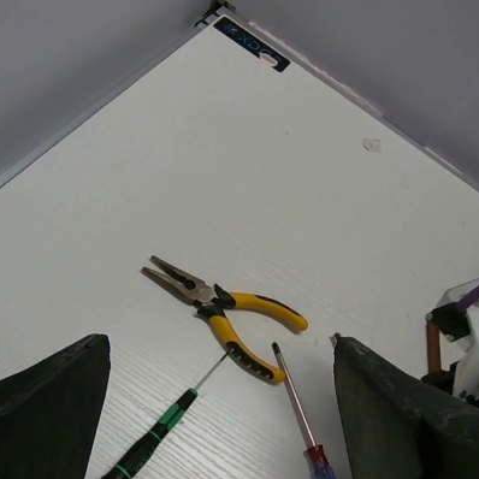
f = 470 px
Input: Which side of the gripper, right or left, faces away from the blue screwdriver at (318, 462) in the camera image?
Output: Left
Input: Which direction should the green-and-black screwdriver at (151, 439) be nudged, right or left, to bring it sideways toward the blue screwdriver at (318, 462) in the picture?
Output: Right
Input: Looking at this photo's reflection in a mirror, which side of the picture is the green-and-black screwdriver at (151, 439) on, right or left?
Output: Right
